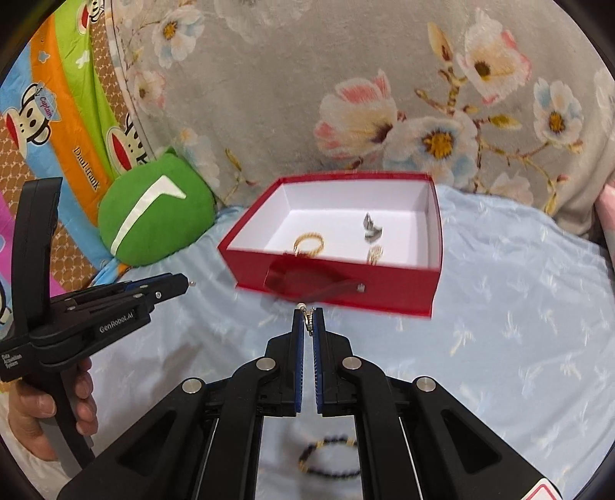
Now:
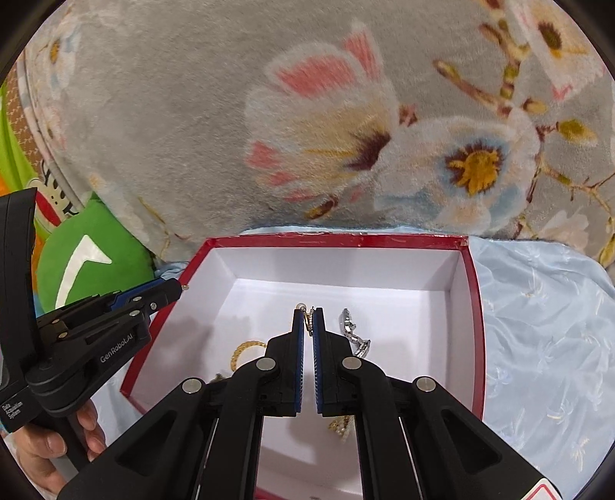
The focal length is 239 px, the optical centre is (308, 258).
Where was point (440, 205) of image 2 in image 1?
[420, 165]
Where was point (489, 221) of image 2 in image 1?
[453, 179]
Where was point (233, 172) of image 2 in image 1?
[304, 138]
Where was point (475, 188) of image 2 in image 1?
[439, 155]
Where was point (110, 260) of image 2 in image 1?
[184, 196]
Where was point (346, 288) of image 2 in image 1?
[366, 210]
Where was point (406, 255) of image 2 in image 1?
[400, 185]
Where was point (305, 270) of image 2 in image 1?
[342, 198]
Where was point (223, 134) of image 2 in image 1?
[305, 116]
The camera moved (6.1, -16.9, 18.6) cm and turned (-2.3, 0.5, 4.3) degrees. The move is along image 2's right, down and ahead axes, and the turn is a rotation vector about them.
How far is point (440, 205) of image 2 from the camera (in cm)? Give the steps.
Match in image 1: (420, 165)
Lens distortion: too large to triangulate
Estimated depth ≈ 25.0 cm
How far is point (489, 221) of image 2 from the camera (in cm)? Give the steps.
Match in image 1: (453, 179)
Lens distortion: too large to triangulate
Estimated depth ≈ 24.8 cm
